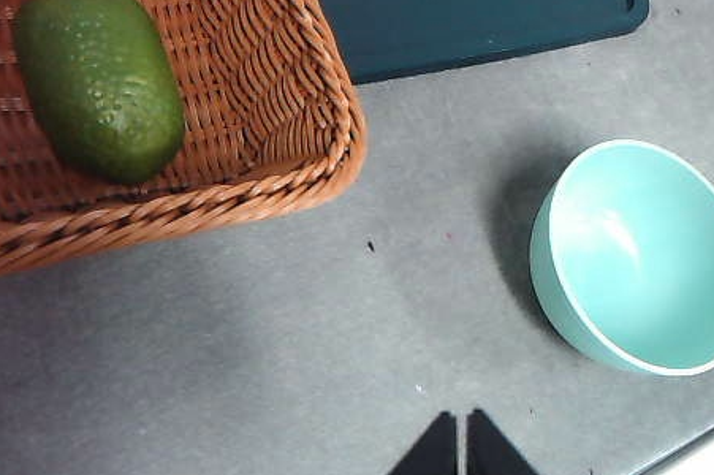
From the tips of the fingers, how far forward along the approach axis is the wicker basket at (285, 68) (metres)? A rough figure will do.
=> 0.21 m
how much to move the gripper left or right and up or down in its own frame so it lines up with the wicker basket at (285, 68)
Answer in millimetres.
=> 77 mm to the left, 39 mm up
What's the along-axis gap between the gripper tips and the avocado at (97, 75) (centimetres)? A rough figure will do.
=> 16 cm
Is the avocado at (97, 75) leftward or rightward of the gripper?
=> Left
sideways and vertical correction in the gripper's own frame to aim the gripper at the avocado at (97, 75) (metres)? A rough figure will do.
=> 0.13 m to the left, 0.04 m up
